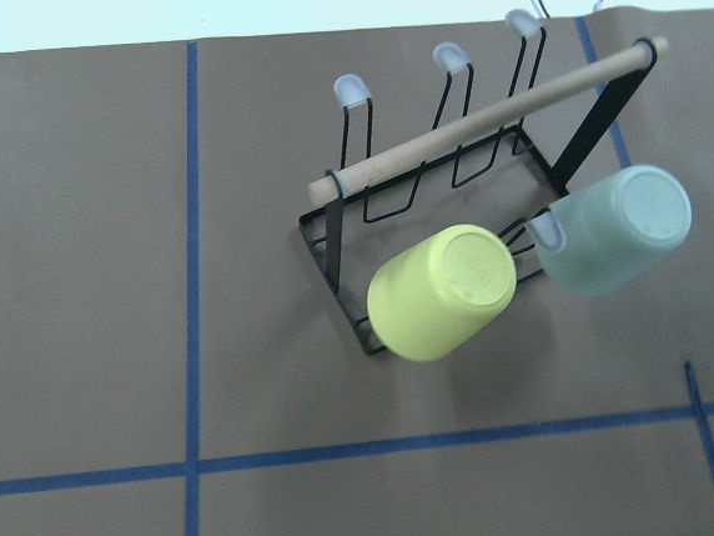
From where this photo was taken, how far away is the surface at [412, 377] (mm)? A rough figure will do. Reply in plain English.
Answer:
Looking through the camera, the surface at [412, 377] is about 466 millimeters away.
What's the depth to the surface at [111, 367] (mm)? A rough figure will do. Reply in plain English.
Answer:
The camera is separated from the surface at [111, 367] by 456 millimeters.
Give the depth of the surface at [15, 486] relative to the camera. Measure in mm. A rough figure will do. Reply in plain English.
Answer:
In camera coordinates, the surface at [15, 486] has a depth of 421 millimeters.
Which is further into the scene, the surface at [584, 136] or the surface at [381, 321]? Reply in plain English.
Answer:
Measured from the camera, the farther of the surface at [584, 136] and the surface at [381, 321] is the surface at [584, 136].
Estimate the true distance between the surface at [577, 150] and the surface at [111, 367]. Measure in mm. A rough figure will do. Reply in plain English.
Answer:
The Euclidean distance from the surface at [577, 150] to the surface at [111, 367] measures 412 millimeters.
How far off is the surface at [577, 150] from whoever took this picture (mm)? A rough figure will do. Reply in plain English.
Answer:
Relative to the camera, the surface at [577, 150] sits at a depth of 476 millimeters.
Compute the depth of the surface at [112, 389] in camera coordinates. Measure in mm. A rough figure will do. Reply in plain English.
Answer:
As far as I can tell, the surface at [112, 389] is 450 millimeters from the camera.
Determine the distance from the surface at [412, 377] to the surface at [381, 321]. Measure in mm. A rough figure will do. Reply in plain English.
Answer:
Measured in 3D, the distance from the surface at [412, 377] to the surface at [381, 321] is 107 millimeters.
